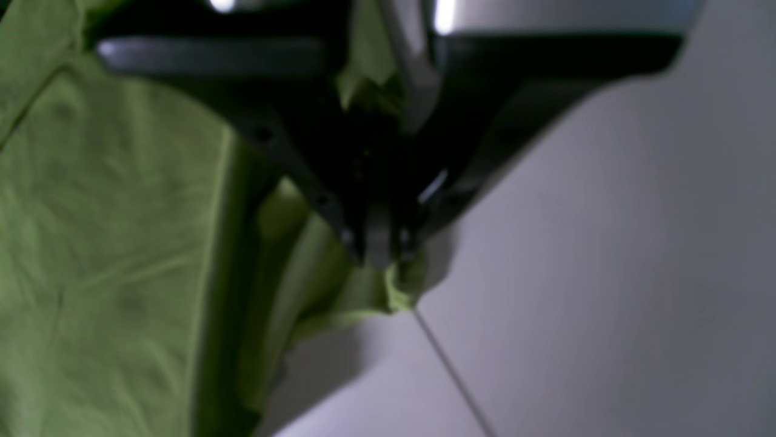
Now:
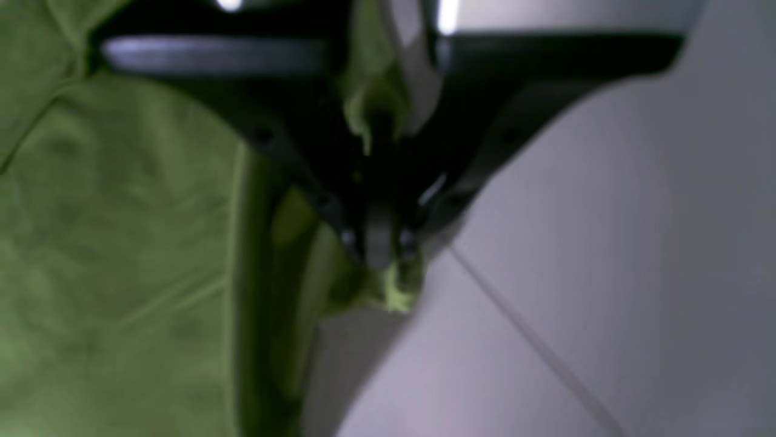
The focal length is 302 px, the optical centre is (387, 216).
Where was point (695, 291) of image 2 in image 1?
[677, 386]
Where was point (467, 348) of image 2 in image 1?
[396, 391]
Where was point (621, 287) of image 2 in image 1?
[583, 361]
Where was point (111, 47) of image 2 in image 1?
on the gripper
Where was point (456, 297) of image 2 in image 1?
[394, 331]
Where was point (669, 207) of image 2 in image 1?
[661, 277]
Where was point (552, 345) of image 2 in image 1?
[490, 409]
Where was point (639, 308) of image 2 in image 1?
[602, 391]
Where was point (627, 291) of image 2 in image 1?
[590, 368]
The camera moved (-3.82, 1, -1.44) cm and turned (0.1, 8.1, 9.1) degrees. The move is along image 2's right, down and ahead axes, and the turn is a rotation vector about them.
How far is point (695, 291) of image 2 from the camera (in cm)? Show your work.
Same point in image 1: (677, 386)
Lens distortion: too large to triangulate
Estimated depth ≈ 12.9 cm
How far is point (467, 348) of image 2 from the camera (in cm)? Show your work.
Same point in image 1: (396, 391)
Lens distortion: too large to triangulate
Estimated depth ≈ 13.8 cm
